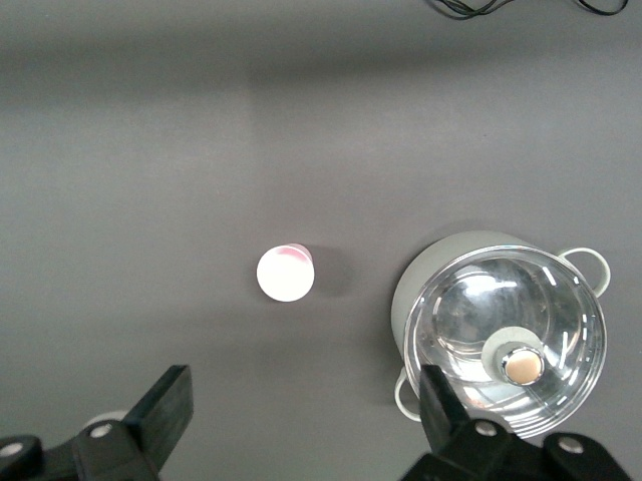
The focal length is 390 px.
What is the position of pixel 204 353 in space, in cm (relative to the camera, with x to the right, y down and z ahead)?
(-19.6, 18.3, 63.5)

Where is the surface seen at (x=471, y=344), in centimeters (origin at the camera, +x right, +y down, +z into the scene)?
(22.3, 15.4, 58.3)

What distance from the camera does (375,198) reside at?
0.588m

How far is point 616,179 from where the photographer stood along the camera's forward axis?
0.565m

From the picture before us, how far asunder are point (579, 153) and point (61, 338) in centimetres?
86.8

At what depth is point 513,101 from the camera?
559 millimetres

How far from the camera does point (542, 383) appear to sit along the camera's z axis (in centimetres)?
50.2

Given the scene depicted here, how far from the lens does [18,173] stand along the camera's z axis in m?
0.611

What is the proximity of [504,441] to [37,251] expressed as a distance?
2.417ft

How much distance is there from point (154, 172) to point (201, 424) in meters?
0.423

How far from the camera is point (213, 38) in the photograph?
0.569 m

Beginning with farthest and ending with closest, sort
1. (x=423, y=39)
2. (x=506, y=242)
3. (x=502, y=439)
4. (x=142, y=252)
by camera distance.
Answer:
1. (x=142, y=252)
2. (x=423, y=39)
3. (x=506, y=242)
4. (x=502, y=439)

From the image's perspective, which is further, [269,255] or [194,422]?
[194,422]

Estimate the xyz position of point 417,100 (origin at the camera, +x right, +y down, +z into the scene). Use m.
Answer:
(0.138, -0.207, 0.566)

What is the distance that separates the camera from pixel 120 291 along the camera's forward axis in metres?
0.629

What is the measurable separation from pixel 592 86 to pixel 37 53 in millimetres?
823

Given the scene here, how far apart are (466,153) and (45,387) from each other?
2.591 feet

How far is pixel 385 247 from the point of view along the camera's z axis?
59.7 centimetres

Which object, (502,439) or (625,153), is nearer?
(502,439)

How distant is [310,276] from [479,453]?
42.5 centimetres

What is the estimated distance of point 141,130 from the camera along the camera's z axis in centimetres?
59.2

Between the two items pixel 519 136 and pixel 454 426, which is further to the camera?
pixel 519 136

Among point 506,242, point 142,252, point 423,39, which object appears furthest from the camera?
point 142,252
